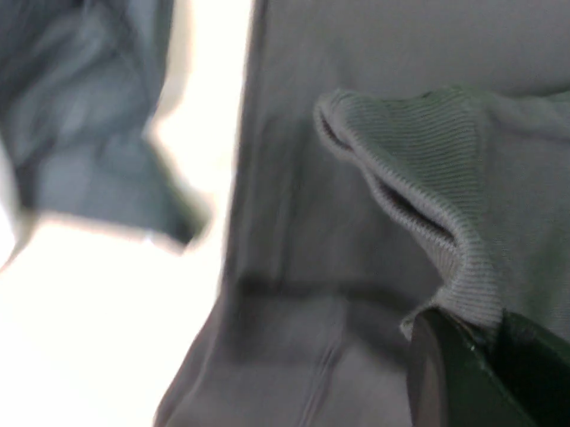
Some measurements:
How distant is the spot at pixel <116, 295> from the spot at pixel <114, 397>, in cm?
About 4.3 cm
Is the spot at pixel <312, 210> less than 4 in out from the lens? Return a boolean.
False
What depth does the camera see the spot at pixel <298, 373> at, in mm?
About 228 mm
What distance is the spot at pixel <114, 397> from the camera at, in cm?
About 21.6 cm
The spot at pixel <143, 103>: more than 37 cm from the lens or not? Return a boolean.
False
